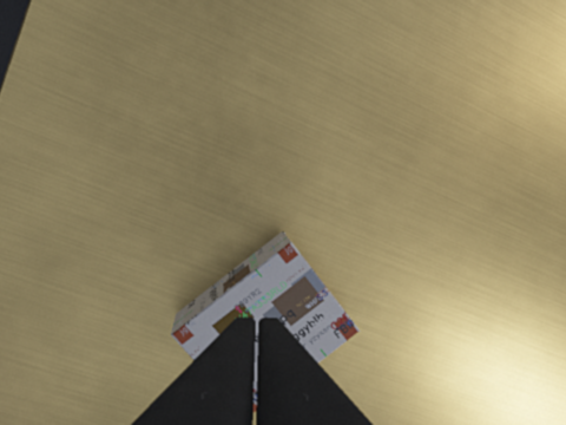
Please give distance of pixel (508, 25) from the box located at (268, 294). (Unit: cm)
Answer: Roughly 22.2 centimetres.
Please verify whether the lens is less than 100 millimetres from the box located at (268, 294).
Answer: nope
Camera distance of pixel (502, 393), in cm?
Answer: 30.0 centimetres.
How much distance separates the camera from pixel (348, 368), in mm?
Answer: The camera is 277 millimetres from pixel (348, 368).
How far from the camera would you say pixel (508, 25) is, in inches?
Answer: 10.0 inches, roughly.
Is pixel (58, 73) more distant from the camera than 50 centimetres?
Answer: nope
